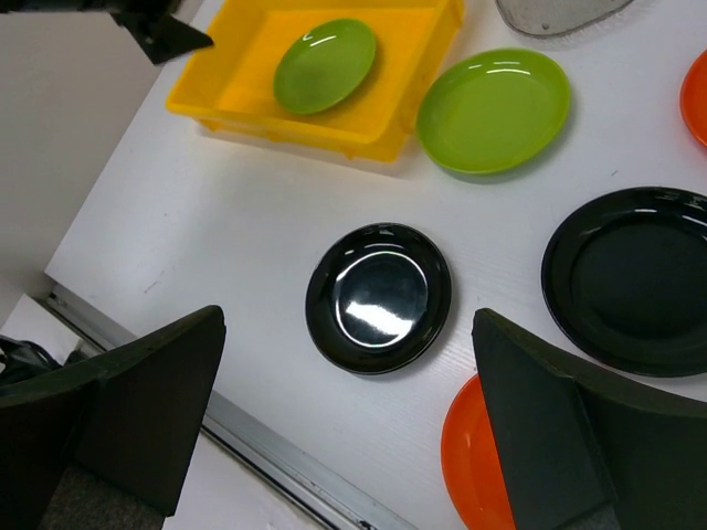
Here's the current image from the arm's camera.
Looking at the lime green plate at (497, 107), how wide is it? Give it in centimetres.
Approx. 15 cm
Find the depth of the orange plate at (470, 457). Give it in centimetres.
Approx. 34 cm
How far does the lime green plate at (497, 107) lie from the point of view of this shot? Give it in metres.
Approx. 0.44 m
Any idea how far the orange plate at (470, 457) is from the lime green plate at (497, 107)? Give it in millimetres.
Approx. 335 mm
